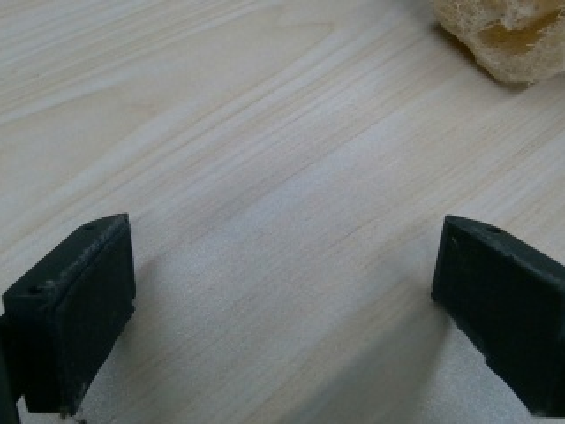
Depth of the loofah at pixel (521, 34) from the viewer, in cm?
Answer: 14 cm
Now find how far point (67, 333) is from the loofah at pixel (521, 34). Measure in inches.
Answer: 7 in
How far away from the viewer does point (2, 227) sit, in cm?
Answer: 11 cm
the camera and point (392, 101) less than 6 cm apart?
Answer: No
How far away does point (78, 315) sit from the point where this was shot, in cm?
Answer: 6 cm
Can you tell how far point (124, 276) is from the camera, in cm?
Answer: 8 cm
